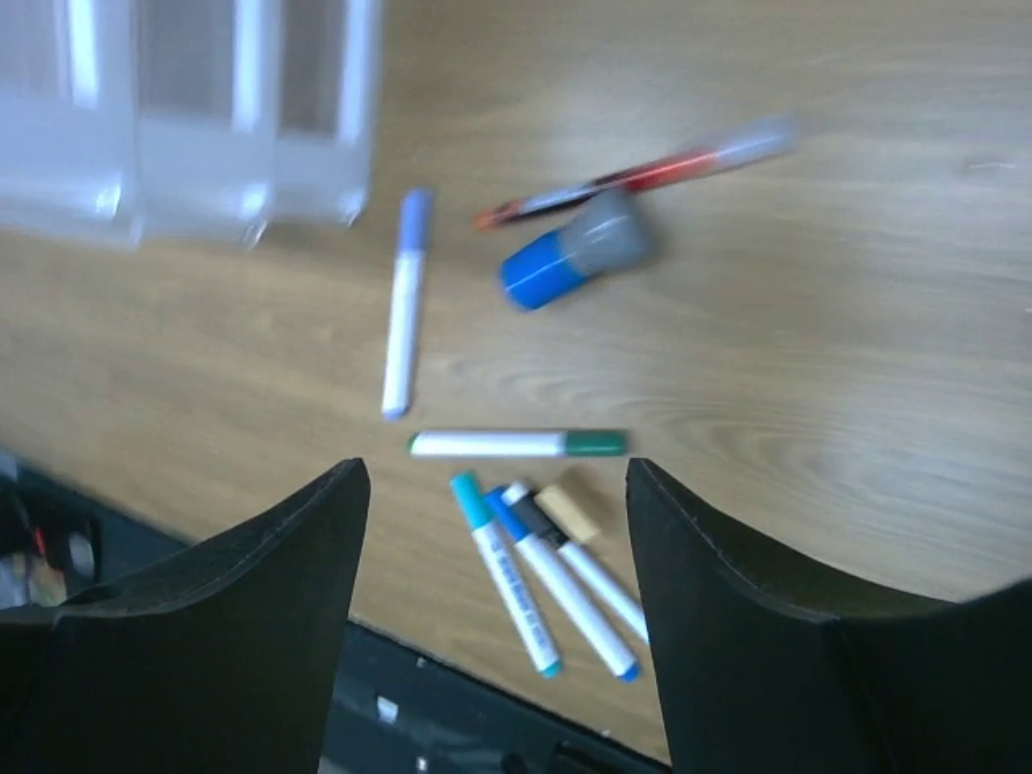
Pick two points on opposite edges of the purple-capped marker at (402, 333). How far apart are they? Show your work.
Physical size ≈ 12.4 cm
Opposite edges: (393, 420), (418, 190)
Apparent size = √((418 - 393)² + (420 - 190)²) = 231 px
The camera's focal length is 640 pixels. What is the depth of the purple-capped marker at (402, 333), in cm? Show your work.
Distance from the camera = focal length · physical size / apparent size = 640 · 12.4 / 231 = 34.4 cm
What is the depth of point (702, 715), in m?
0.091
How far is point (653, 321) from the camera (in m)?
0.289
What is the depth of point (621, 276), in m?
0.291
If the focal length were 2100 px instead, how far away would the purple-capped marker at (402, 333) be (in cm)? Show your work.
Distance from the camera = focal length · physical size / apparent size = 2100 · 12.4 / 231 = 112.7 cm
